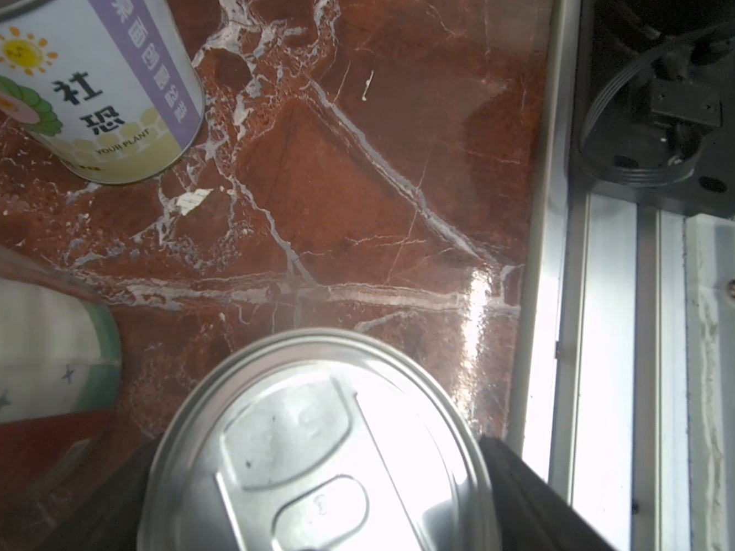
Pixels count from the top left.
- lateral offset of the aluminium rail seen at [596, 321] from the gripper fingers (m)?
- 0.113 m to the right
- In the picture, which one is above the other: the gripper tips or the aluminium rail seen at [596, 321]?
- The aluminium rail seen at [596, 321]
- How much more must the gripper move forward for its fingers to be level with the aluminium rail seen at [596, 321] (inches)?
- Approximately 2.4 in
